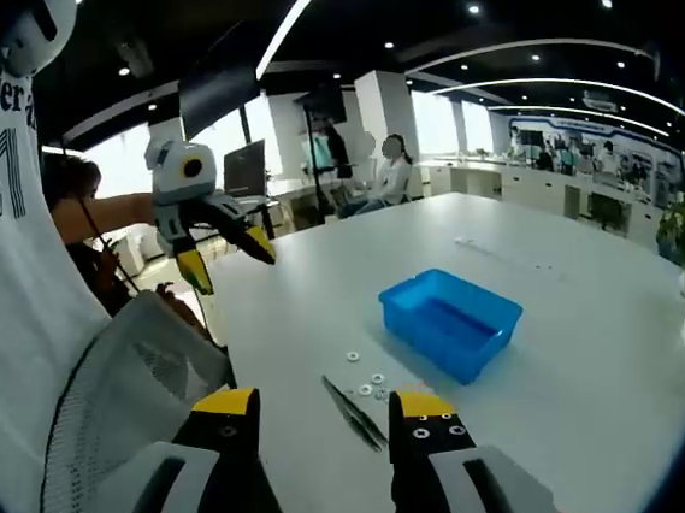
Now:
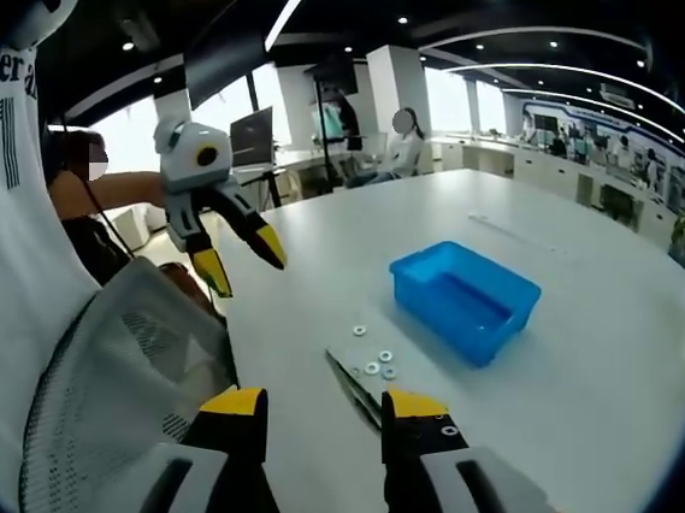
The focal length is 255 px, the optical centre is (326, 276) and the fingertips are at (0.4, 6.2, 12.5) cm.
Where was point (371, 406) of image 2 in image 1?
[366, 423]
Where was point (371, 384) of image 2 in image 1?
[365, 404]
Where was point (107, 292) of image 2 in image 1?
[117, 322]
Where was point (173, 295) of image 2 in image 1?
[177, 324]
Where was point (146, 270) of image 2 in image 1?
[151, 303]
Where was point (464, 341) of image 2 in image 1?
[451, 361]
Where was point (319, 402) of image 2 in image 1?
[318, 422]
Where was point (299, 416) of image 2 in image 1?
[300, 434]
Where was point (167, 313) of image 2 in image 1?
[173, 341]
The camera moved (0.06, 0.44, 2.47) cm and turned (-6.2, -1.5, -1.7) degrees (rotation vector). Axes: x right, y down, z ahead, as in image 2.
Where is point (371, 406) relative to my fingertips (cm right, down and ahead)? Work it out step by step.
In image 1: (366, 423)
Lens distortion: too large to triangulate
Estimated depth ~ 21.0 cm
Right of the camera ~ 4.1 cm
Down from the camera ~ 11.9 cm
Offset = (right, down, depth) - fingertips = (4.1, 11.9, 21.0) - (0.4, 6.2, 12.5) = (3.7, 5.7, 8.5) cm
Between the fingers? no
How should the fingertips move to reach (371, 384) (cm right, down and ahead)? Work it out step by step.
In image 1: (365, 404)
Lens distortion: too large to triangulate
Estimated depth ~ 23.2 cm
Right of the camera ~ 4.4 cm
Down from the camera ~ 10.6 cm
Offset = (right, down, depth) - fingertips = (4.4, 10.6, 23.2) - (0.4, 6.2, 12.5) = (4.0, 4.4, 10.7) cm
Between the fingers? no
